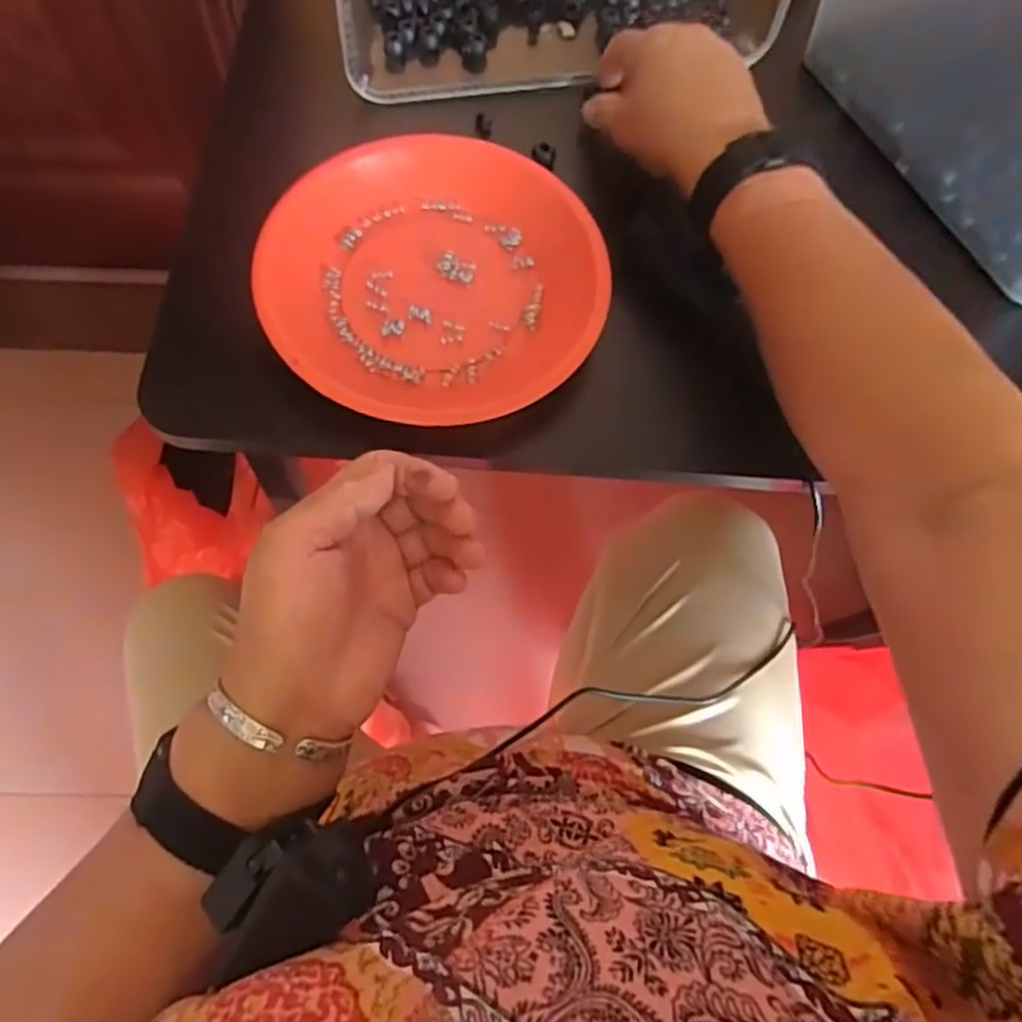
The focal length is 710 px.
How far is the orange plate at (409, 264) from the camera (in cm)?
41.5
